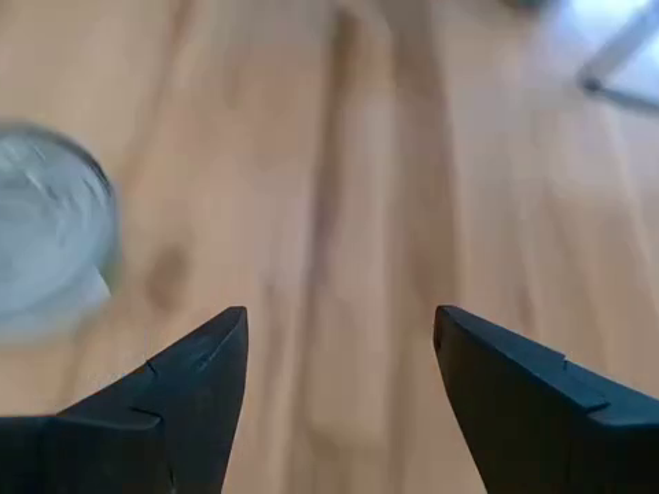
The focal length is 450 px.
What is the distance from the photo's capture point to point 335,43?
298mm

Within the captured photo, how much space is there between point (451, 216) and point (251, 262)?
0.12 m

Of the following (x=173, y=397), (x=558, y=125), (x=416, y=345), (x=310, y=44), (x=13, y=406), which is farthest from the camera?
(x=558, y=125)

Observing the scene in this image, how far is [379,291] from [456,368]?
0.446ft

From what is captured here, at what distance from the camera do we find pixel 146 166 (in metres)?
0.22

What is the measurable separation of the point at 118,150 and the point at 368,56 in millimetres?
175

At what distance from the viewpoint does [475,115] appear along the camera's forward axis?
30.7 centimetres

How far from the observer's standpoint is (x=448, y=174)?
0.28 m

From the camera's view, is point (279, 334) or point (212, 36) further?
point (212, 36)

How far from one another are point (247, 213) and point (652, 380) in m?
0.24

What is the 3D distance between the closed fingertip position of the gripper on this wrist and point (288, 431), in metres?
0.10

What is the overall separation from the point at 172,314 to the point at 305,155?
0.377 ft

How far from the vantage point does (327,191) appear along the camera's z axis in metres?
0.25

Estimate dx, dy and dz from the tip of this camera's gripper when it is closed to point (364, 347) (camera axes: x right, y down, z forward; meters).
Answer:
(0.011, 0.030, 0.106)

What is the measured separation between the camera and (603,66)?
37.6 centimetres

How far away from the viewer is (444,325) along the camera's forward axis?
0.333 ft

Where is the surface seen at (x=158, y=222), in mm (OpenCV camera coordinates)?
(-83, -12, 211)

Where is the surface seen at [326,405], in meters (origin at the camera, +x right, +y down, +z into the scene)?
(-0.002, 0.071, 0.199)

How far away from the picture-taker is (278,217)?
23.1cm

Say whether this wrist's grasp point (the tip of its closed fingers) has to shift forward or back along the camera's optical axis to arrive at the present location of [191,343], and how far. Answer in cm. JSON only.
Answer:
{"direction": "back", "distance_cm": 2.8}

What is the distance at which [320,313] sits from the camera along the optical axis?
216 mm

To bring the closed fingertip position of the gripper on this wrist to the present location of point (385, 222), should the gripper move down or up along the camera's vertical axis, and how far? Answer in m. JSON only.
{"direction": "up", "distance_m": 0.032}

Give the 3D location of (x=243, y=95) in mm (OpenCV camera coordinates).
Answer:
(-51, -89, 258)

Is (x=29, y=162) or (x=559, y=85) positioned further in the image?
(x=559, y=85)

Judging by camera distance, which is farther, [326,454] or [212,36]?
[212,36]

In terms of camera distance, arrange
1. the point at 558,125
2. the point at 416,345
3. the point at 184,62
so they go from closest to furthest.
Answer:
the point at 416,345 < the point at 184,62 < the point at 558,125

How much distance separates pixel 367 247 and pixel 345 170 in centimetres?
4.9
